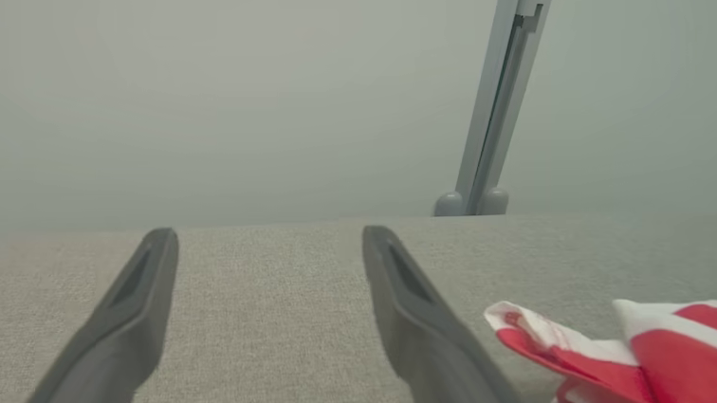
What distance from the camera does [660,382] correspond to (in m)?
0.19

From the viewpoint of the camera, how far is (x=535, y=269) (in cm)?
34.5

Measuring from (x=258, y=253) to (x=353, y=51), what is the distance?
13.78 inches

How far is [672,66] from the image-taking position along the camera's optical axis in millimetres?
726

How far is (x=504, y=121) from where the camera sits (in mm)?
710

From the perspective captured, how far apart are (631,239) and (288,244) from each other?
0.894ft

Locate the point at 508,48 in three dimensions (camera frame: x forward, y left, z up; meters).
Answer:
(0.660, -0.198, 0.204)

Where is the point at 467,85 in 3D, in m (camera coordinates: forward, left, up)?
(0.660, -0.144, 0.156)

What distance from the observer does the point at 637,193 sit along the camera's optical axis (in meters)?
0.83

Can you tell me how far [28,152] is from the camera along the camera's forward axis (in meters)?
0.53

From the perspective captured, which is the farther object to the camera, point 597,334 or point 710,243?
point 710,243

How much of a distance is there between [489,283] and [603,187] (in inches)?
22.62

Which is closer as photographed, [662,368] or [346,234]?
[662,368]

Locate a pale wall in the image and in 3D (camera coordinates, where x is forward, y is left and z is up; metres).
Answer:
(144, 35), at (0.514, 0.249, 0.197)

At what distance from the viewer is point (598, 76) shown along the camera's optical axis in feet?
2.32

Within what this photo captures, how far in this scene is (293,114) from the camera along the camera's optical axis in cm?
60.8

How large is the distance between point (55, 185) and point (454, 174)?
1.855ft

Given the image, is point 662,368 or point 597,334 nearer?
point 662,368

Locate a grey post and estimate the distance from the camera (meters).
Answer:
(510,35), 0.653 meters
